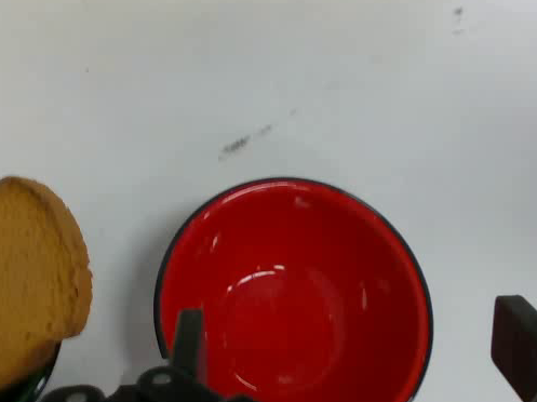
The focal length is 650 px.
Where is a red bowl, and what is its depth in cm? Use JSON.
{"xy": [308, 287], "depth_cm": 42.8}
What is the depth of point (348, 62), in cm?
50.9
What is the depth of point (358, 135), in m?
0.486
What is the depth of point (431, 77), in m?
0.515
